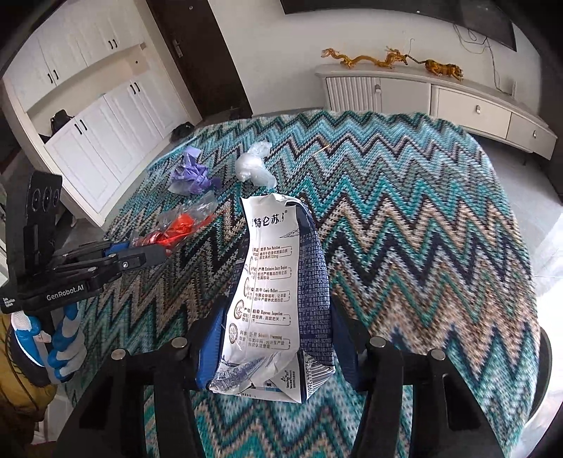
The point at column 304, row 227: less than 2 inches from camera?
Nope.
How far back from the lens is the point at column 416, row 325, in inches? Roughly is fine.
5 inches, roughly.
Would the crushed milk carton be more than 2 inches from the camera in this shot?
Yep.
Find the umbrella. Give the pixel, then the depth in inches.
I can't see the umbrella here.
